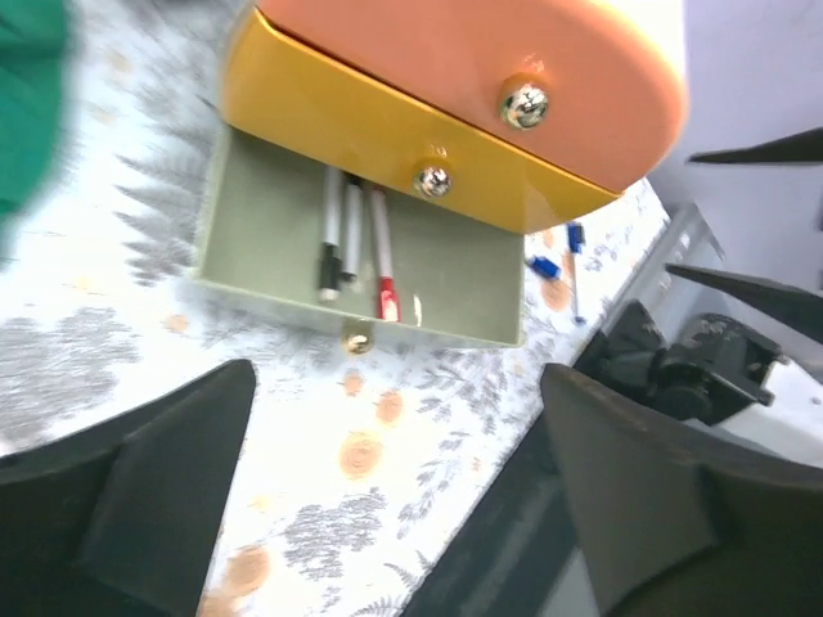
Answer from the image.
From the hand's current position, the pen near (332,187) is to the left.
Straight-line range from the fingertips to the yellow drawer near (289,95): 156 millimetres.
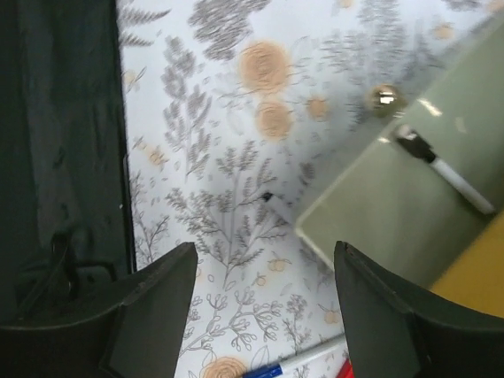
From the hand's current position, the yellow drawer near (500,277) is to the right.
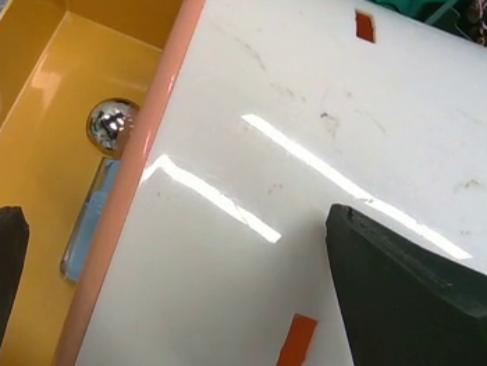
From the hand's current position, the yellow drawer near (78,35) is to the left.
